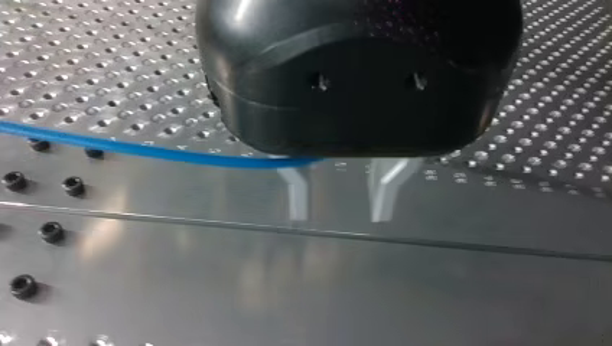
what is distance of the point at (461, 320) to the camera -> 0.219 m
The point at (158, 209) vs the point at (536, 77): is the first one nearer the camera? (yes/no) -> yes
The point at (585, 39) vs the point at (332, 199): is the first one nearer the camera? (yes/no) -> no
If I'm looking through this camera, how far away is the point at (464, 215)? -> 0.267 m
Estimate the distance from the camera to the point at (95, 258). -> 0.211 m
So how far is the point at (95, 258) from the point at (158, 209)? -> 0.039 m
